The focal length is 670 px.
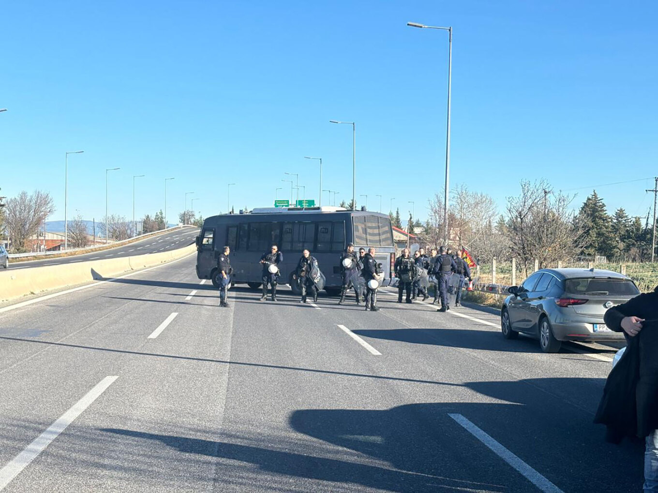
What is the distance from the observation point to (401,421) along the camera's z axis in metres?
6.39

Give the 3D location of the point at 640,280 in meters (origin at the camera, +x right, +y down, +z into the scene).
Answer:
(12.16, 1.31, 26.20)

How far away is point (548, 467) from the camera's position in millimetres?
5070

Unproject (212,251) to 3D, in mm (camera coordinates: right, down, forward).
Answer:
(-4976, 217, 28703)

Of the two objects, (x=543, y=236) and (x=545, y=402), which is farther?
(x=543, y=236)

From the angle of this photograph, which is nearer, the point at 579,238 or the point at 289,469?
the point at 289,469

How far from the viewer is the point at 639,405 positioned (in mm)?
4090

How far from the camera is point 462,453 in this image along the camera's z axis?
5.39 metres

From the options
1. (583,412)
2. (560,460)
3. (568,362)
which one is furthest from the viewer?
(568,362)

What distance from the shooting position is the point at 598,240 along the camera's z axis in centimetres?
7138

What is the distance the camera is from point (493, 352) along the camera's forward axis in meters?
11.1

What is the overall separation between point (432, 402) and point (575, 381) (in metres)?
2.48

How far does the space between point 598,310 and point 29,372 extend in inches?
326

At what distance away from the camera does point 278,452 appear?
533 centimetres

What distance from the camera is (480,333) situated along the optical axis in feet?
45.4

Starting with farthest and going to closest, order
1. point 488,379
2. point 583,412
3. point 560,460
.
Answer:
point 488,379
point 583,412
point 560,460

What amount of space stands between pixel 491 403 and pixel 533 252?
2298cm

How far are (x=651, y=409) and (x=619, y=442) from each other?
106 centimetres

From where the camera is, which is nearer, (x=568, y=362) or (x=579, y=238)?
(x=568, y=362)

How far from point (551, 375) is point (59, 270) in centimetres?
2190

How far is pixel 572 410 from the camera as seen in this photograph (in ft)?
22.9

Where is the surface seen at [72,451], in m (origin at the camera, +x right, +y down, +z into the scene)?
(-2.01, 1.61, 5.26)

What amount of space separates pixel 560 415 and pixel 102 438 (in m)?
4.35
